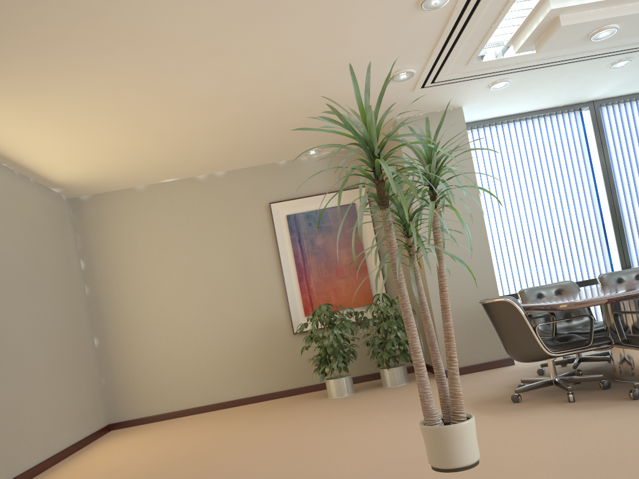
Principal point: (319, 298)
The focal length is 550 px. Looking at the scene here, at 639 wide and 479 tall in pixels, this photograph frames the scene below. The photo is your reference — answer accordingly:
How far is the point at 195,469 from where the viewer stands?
418 cm

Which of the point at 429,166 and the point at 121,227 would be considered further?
the point at 121,227

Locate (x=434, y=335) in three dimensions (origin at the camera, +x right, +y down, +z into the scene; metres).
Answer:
(0.54, 0.18, 2.60)

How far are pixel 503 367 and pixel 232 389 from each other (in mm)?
3355

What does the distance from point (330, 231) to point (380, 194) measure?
185 inches

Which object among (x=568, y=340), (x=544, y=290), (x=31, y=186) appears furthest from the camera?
(x=31, y=186)

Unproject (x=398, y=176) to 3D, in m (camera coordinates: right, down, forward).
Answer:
(0.37, -0.57, 2.58)

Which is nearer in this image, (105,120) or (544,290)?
(105,120)

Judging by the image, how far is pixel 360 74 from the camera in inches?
195

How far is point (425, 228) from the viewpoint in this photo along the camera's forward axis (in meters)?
6.32

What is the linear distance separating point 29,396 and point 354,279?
3.93m

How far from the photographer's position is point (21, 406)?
16.5 feet

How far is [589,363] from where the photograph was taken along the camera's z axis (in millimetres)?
5495

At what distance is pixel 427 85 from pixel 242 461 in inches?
156

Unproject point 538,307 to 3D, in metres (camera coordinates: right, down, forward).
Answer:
(1.70, 0.08, 4.27)

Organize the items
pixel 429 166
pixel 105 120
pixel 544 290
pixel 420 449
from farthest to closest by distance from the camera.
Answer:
pixel 544 290 > pixel 105 120 > pixel 420 449 > pixel 429 166

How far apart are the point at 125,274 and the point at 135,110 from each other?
280 centimetres

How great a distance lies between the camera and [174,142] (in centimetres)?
580

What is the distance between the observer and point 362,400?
229 inches

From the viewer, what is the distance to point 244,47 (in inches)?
161

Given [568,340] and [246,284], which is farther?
[246,284]

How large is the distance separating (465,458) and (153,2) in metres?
3.14

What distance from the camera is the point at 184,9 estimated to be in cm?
348
